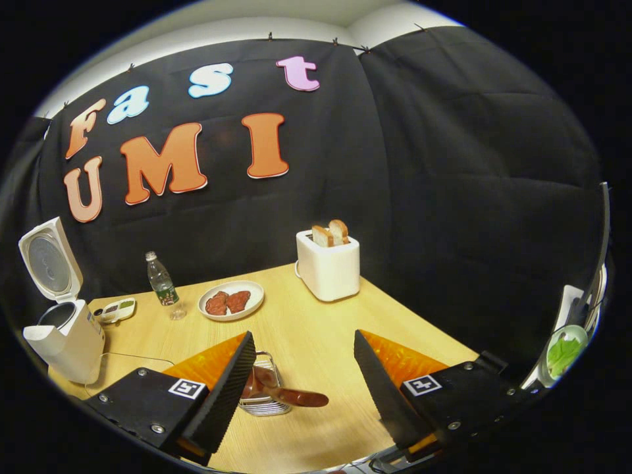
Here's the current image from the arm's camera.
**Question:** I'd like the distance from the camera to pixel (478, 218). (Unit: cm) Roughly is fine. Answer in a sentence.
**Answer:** The z-distance from the camera to pixel (478, 218) is 54 cm.

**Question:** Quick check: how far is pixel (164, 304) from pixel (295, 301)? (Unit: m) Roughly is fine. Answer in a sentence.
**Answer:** The estimated distance from pixel (295, 301) to pixel (164, 304) is 0.37 m.

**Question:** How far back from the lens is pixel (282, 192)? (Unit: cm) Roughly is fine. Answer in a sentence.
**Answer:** The depth of pixel (282, 192) is 80 cm.

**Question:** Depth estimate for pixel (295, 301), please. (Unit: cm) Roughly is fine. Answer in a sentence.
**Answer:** The camera sees pixel (295, 301) at a depth of 53 cm.

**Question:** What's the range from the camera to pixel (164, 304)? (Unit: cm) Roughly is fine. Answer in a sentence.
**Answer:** Pixel (164, 304) is at a depth of 44 cm.

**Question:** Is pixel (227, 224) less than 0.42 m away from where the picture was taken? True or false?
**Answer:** False.

